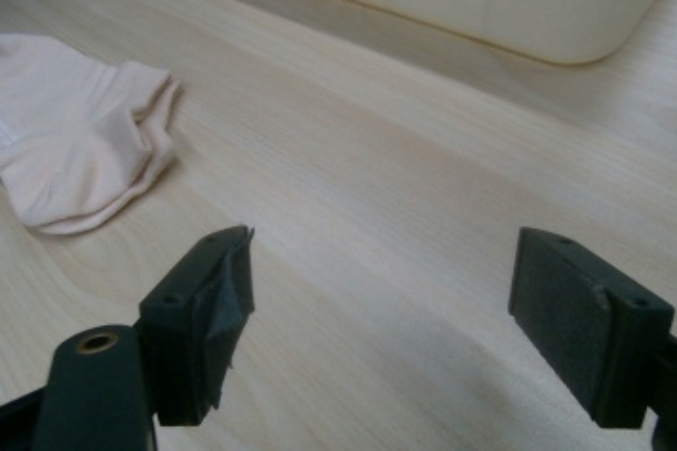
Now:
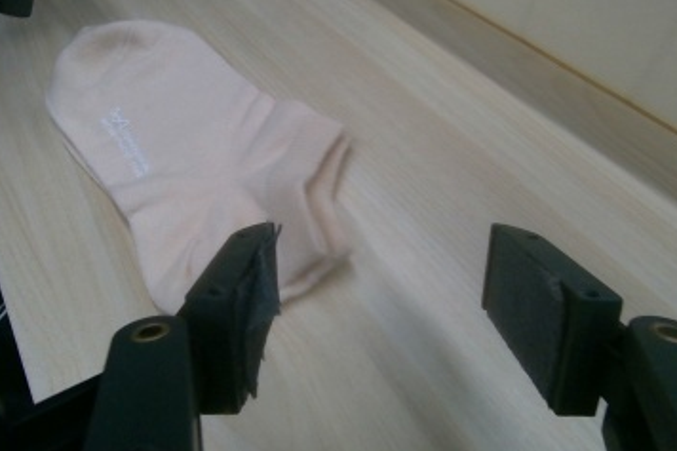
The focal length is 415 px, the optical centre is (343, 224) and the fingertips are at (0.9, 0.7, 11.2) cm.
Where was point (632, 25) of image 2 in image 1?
out of view
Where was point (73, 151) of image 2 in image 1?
out of view
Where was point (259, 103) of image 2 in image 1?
[106, 74]
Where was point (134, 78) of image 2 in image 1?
[0, 79]
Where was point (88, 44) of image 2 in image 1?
out of view
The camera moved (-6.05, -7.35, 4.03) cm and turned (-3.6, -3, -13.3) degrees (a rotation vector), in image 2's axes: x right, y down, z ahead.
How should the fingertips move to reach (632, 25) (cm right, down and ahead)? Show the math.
Same point in image 1: out of view, so can't triangulate
Depth ≈ 15.3 cm
Right of the camera ≈ 10.8 cm
Down from the camera ≈ -7.4 cm
From the fingertips = (right, down, depth) − fingertips = (10.8, -7.4, 15.3) − (0.9, 0.7, 11.2) = (9.9, -8.1, 4.1) cm
Would closing now pinch that exact spot? no
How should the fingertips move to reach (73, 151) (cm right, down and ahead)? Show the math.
Same point in image 1: out of view, so can't triangulate
Depth ≈ 19.3 cm
Right of the camera = (x − centre x) × depth / focal length = (73 − 343) × 19.3 / 415 = -12.6 cm
Down from the camera = (y − centre y) × depth / focal length = (151 − 224) × 19.3 / 415 = -3.4 cm
From the fingertips = (right, down, depth) − fingertips = (-12.6, -3.4, 19.3) − (0.9, 0.7, 11.2) = (-13.5, -4.1, 8.1) cm
Would closing now pinch that exact spot? no
